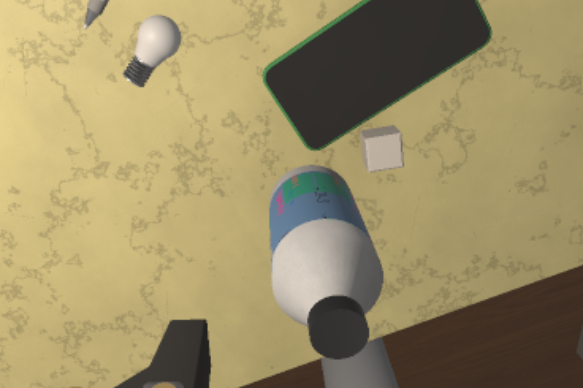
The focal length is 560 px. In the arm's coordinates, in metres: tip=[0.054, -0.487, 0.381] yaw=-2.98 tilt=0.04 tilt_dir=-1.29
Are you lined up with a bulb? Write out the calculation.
Bulb: pixel (152, 48)
Where the gripper would land: (301, 86)
Gap right in the image ≈ -0.098 m
Gap up in the image ≈ 0.032 m
Image right, in the arm's axes = (cos(yaw), sin(yaw)) = (cos(-2.98), sin(-2.98)) = (-0.987, -0.161)
Image up, in the arm's axes = (-sin(yaw), cos(yaw)) = (0.161, -0.987)
Move = gap right × image right + gap up × image up = -0.098 × (-0.987, -0.161) + 0.032 × (0.161, -0.987) = (0.102, -0.016) m
Target = tip + move = (0.054, -0.487) + (0.102, -0.016) = (0.156, -0.503) m
Length of the move = √(0.102² + (-0.016)²) = 0.103 m
Lined up (within 0.02 m)? 0.103 ≥ 0.02, so no
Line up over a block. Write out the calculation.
Block: pixel (382, 148)
Where the gripper would land: (301, 86)
Gap right in the image ≈ 0.056 m
Gap up in the image ≈ -0.043 m
Image right, in the arm's axes = (cos(yaw), sin(yaw)) = (cos(-2.98), sin(-2.98)) = (-0.987, -0.161)
Image up, in the arm's axes = (-sin(yaw), cos(yaw)) = (0.161, -0.987)
Move = gap right × image right + gap up × image up = 0.056 × (-0.987, -0.161) + (-0.043) × (0.161, -0.987) = (-0.062, 0.033) m
Target = tip + move = (0.054, -0.487) + (-0.062, 0.033) = (-0.008, -0.454) m
Length of the move = √((-0.062)² + 0.033²) = 0.070 m
Lined up already (within 0.02 m)? 0.070 ≥ 0.02, so no
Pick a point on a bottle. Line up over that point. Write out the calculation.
Bottle: pixel (323, 260)
Where the gripper would land: (301, 86)
Gap right in the image ≈ 0.004 m
Gap up in the image ≈ -0.072 m
Image right, in the arm's axes = (cos(yaw), sin(yaw)) = (cos(-2.98), sin(-2.98)) = (-0.987, -0.161)
Image up, in the arm's axes = (-sin(yaw), cos(yaw)) = (0.161, -0.987)
Move = gap right × image right + gap up × image up = 0.004 × (-0.987, -0.161) + (-0.072) × (0.161, -0.987) = (-0.016, 0.070) m
Target = tip + move = (0.054, -0.487) + (-0.016, 0.070) = (0.038, -0.417) m
Length of the move = √((-0.016)² + 0.070²) = 0.072 m
Lined up already (within 0.02 m)? 0.072 ≥ 0.02, so no
